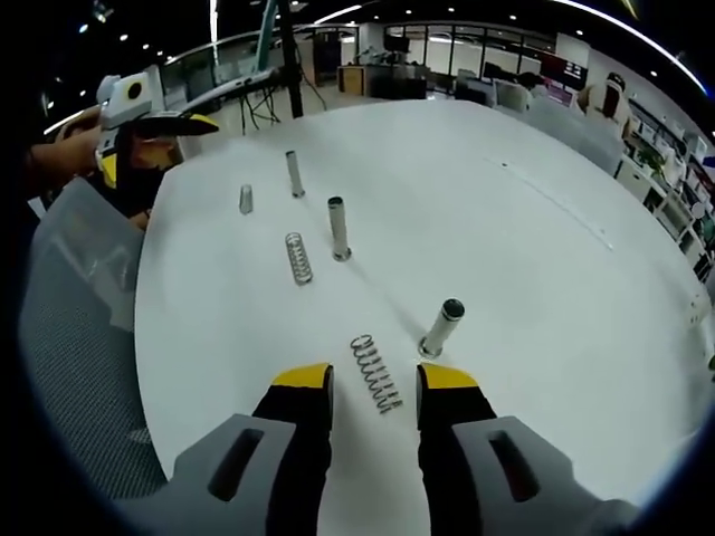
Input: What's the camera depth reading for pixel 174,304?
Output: It's roughly 0.168 m from the lens.
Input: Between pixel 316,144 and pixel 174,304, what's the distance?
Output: About 0.351 m apart.
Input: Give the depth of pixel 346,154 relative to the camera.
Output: I'd estimate 0.351 m.
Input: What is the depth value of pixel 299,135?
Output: That's 0.433 m.
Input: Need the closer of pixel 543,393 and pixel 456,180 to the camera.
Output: Looks like pixel 543,393.
